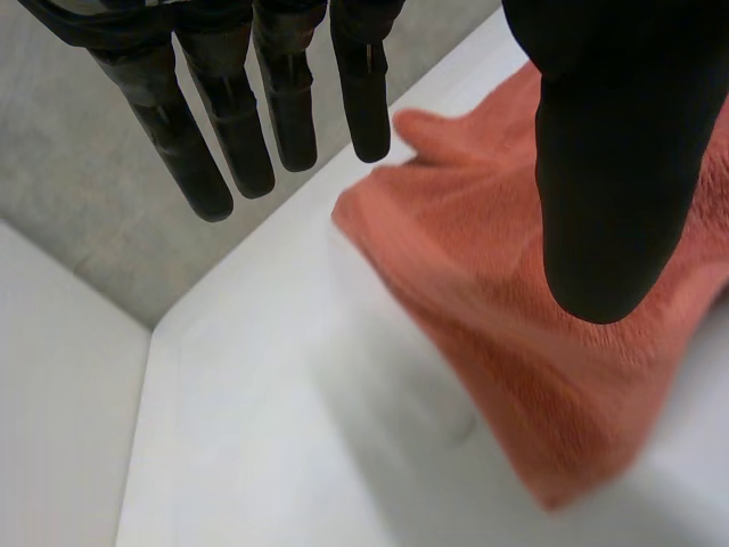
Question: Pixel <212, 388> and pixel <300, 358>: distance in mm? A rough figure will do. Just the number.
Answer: 89

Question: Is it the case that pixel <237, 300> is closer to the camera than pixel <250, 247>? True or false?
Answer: true

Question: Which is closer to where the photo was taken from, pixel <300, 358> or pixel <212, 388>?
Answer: pixel <300, 358>

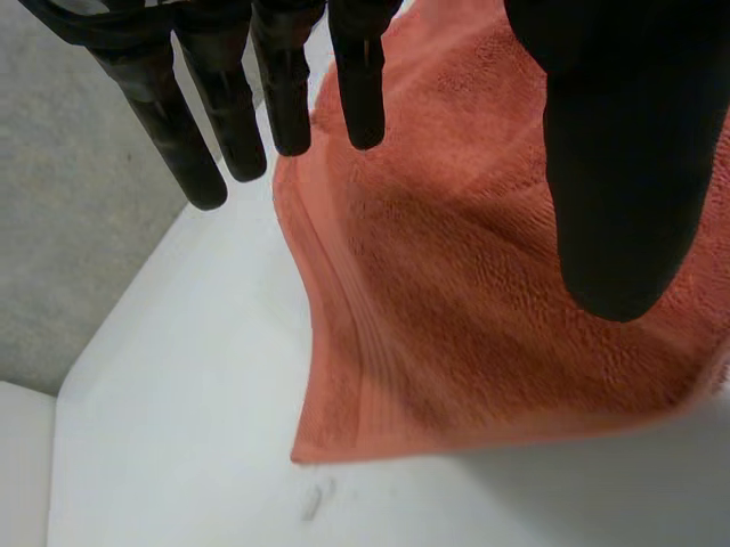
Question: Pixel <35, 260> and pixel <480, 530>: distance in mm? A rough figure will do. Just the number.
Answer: 682

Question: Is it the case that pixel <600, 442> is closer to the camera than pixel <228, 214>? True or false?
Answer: true

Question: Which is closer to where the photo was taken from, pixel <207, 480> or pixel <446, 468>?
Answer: pixel <446, 468>

